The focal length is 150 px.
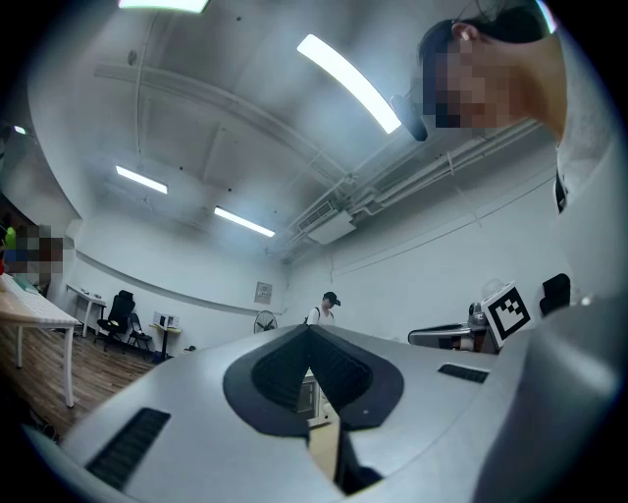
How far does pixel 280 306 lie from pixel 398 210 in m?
3.848

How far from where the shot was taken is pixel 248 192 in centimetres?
274.5

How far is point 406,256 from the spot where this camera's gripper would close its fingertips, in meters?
2.462

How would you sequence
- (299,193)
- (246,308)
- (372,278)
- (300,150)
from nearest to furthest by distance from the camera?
(300,150)
(372,278)
(299,193)
(246,308)

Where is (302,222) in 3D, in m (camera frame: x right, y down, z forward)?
(-0.165, -0.562, 2.865)

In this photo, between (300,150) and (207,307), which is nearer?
(300,150)

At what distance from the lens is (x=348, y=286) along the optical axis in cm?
272.7

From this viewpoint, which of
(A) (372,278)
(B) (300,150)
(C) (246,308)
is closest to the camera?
(B) (300,150)

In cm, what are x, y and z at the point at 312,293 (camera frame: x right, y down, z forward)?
(3.4, 100.8, 342.8)

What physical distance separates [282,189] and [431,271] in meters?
2.878

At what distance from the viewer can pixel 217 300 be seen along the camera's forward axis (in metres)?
3.133

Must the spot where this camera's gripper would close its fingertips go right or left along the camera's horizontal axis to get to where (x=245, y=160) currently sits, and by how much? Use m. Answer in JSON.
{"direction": "left", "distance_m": 1.122}

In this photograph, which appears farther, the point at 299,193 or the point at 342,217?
the point at 299,193

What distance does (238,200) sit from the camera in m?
2.915

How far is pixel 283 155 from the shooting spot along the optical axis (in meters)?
1.976

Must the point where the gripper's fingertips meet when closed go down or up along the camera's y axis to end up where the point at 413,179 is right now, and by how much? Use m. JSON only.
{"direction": "up", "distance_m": 1.021}

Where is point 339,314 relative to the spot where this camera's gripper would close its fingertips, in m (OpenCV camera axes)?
(0.524, 1.165, 2.543)

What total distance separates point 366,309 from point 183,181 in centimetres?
426.7

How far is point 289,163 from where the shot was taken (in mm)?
2268

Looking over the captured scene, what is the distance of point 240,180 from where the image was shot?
2.503 metres

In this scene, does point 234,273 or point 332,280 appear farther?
point 234,273

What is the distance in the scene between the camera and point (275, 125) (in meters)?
1.724

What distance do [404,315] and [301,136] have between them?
9.709 feet

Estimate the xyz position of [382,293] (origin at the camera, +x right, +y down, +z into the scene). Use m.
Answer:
(1.140, 0.679, 2.184)

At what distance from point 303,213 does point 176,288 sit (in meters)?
3.284

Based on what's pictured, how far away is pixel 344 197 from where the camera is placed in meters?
2.525

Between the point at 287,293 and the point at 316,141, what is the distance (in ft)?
12.571
